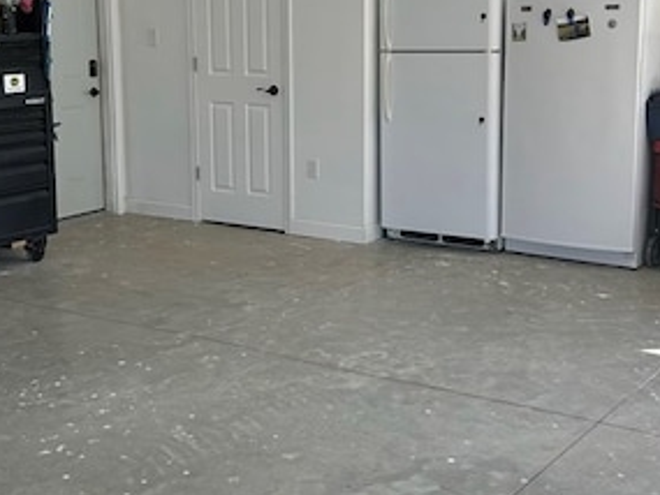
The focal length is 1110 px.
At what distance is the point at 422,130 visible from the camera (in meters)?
6.43

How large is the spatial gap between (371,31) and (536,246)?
1556mm

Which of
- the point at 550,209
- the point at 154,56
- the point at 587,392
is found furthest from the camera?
the point at 154,56

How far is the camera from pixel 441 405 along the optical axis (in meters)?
4.03

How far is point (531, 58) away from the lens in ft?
19.8

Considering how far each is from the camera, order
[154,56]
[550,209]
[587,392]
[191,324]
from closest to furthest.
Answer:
[587,392] < [191,324] < [550,209] < [154,56]

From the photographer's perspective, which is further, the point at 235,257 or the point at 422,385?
the point at 235,257

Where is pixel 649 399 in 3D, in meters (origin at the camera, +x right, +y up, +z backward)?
(1.14, -0.54, -4.11)

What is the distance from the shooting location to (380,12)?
21.0ft

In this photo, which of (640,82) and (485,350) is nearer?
(485,350)

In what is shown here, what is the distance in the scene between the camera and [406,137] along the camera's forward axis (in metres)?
6.50

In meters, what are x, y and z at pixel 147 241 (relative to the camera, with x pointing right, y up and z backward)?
(-1.12, 0.04, -6.75)

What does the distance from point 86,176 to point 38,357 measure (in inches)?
122

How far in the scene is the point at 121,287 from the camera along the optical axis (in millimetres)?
5662

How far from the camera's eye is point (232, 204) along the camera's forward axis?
7168 mm

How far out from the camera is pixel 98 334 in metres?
4.87

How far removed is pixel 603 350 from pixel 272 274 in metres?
1.94

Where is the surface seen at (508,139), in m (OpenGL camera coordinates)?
(0.99, 0.60, -6.24)

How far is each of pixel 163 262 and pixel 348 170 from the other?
4.14ft

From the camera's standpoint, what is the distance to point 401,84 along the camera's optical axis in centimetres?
643

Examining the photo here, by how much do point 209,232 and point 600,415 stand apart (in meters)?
3.58

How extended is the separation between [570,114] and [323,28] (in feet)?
5.10
